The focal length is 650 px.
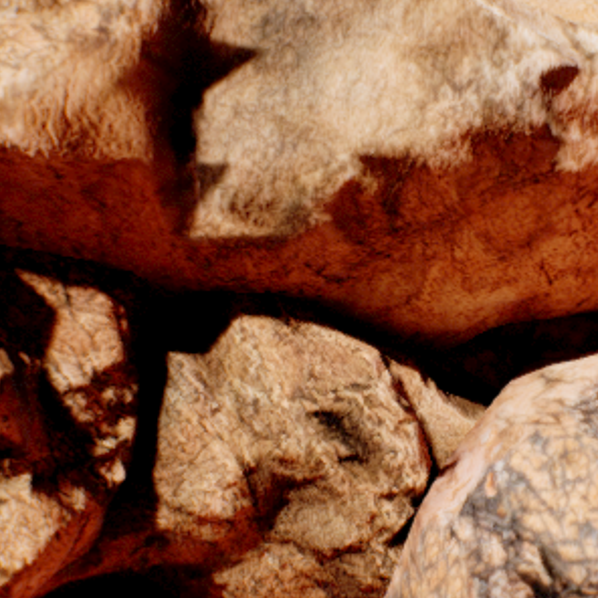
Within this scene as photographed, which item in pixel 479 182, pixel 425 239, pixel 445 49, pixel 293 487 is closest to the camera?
pixel 445 49

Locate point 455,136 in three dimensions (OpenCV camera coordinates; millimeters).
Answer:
(1505, -1544, 5945)

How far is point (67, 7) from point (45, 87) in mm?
794

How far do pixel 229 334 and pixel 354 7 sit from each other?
4326mm

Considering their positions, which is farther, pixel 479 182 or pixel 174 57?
pixel 174 57

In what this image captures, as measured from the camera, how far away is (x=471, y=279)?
8071mm

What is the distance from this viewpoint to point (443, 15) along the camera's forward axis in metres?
5.65

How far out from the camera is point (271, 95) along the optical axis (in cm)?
691

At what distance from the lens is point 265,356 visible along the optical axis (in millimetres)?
8679

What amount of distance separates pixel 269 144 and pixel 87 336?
2.99 meters

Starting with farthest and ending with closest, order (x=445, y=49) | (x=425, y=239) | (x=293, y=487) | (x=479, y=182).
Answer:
1. (x=293, y=487)
2. (x=425, y=239)
3. (x=479, y=182)
4. (x=445, y=49)

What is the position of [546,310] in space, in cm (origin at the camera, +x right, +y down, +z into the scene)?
(361, 16, 886)

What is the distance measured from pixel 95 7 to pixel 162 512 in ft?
19.5

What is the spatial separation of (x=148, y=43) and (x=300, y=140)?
164cm

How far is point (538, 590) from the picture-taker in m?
6.44

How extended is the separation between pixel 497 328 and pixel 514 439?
2.52 meters

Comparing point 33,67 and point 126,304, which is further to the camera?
point 126,304

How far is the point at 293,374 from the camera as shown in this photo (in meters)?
8.63

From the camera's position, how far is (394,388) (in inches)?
345

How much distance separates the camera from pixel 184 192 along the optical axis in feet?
24.0

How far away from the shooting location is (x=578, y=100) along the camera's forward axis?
5649mm

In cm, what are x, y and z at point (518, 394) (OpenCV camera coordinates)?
(306, 133, 855)

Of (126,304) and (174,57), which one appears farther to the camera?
(126,304)
